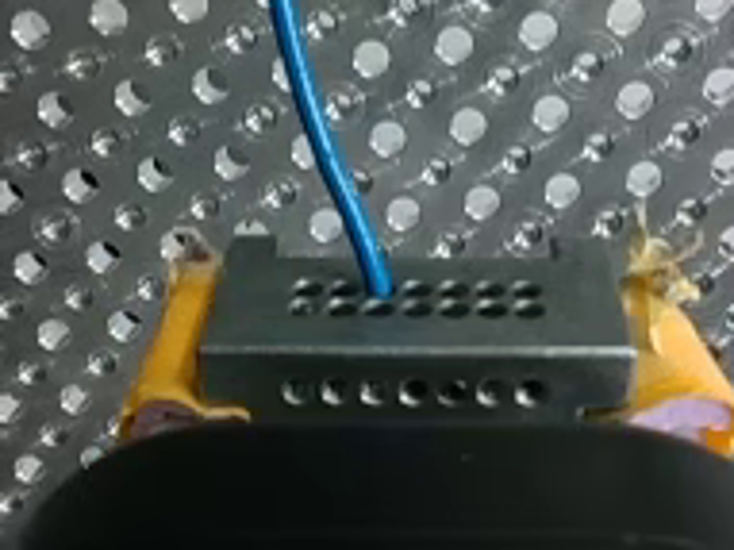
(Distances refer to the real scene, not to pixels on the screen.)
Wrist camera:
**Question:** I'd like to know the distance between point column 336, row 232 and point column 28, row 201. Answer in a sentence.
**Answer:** That's roughly 80 mm.

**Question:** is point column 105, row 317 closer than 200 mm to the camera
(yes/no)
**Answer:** No

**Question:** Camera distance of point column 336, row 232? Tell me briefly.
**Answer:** 293 mm, roughly.

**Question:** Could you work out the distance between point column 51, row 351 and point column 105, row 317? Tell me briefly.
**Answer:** Just about 20 mm.

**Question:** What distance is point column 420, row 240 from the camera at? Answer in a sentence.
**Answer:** That's 291 mm.

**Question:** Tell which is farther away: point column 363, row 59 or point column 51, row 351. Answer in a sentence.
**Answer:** Point column 51, row 351 is more distant.

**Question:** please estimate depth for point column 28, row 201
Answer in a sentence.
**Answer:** I'd estimate 300 mm.

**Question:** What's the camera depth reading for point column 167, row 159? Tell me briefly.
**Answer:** Around 290 mm.

